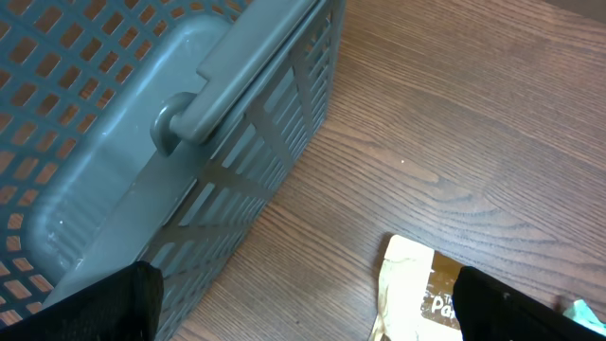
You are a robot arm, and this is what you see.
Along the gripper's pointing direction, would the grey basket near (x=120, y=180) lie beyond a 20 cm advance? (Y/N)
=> Y.
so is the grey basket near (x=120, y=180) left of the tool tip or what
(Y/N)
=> Y.
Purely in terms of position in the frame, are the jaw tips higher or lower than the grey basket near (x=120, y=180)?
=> Lower.
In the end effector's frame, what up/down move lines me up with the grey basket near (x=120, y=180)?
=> Down: 10.3 cm.
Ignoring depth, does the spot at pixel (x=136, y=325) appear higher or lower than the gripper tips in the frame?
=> Lower.
